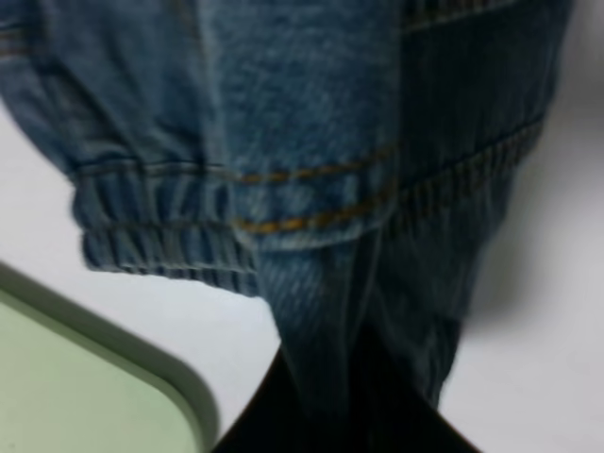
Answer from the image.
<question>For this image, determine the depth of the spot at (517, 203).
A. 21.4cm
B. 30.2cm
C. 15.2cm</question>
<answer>A</answer>
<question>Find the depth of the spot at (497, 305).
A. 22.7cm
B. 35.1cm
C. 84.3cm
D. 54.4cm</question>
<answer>A</answer>
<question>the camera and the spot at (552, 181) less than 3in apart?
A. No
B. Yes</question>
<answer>A</answer>
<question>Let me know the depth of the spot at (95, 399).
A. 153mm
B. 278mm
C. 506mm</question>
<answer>B</answer>
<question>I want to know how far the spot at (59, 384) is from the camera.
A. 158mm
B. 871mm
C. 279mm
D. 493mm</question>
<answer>C</answer>
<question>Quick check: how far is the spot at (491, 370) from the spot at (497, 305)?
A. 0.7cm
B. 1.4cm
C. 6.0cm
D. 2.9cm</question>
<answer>D</answer>
